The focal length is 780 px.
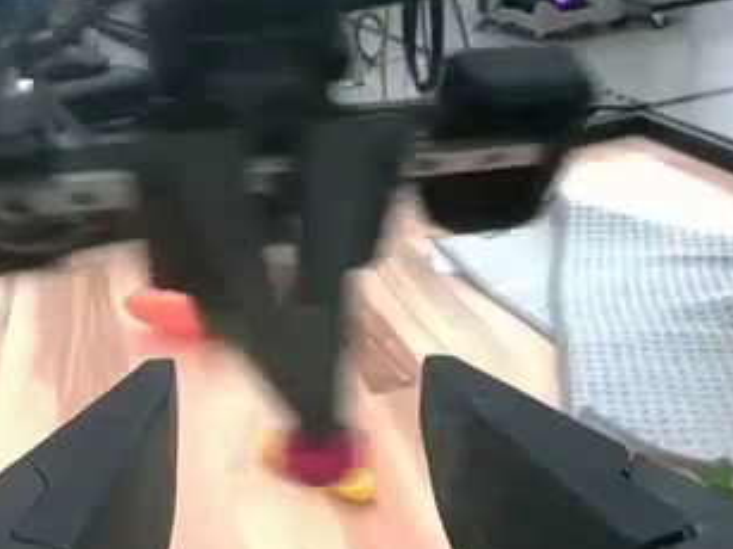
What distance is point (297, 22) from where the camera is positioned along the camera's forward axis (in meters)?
0.21

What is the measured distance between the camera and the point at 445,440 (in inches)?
3.91

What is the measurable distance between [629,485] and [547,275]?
478 mm

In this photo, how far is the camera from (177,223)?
0.637 ft

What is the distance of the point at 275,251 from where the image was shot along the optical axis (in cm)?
19.2

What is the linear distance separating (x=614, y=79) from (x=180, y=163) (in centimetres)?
406.1

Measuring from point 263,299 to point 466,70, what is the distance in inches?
3.46

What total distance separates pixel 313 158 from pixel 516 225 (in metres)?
0.09

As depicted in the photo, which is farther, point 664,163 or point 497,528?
point 664,163

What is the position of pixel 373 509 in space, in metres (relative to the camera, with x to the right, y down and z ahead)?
(0.002, 0.107, 0.364)

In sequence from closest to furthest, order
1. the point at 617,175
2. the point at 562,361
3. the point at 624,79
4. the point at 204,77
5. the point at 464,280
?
the point at 204,77 < the point at 562,361 < the point at 464,280 < the point at 617,175 < the point at 624,79

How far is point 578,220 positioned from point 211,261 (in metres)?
0.44

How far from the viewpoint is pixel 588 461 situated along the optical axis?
3.05 inches

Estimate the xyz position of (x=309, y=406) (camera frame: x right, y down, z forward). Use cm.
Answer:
(-1.3, 2.9, 17.5)

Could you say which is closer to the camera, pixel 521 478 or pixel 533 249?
pixel 521 478

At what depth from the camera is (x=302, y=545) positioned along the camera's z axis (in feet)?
1.14

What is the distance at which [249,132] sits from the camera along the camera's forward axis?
19.0 centimetres

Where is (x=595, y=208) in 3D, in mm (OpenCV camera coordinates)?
(159, -48, 590)

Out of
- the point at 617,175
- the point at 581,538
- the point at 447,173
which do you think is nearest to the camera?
the point at 581,538

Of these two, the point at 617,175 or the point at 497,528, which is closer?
the point at 497,528

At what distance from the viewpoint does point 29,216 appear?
20.2 cm

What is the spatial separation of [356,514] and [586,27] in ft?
16.18

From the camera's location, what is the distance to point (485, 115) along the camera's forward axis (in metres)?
0.23
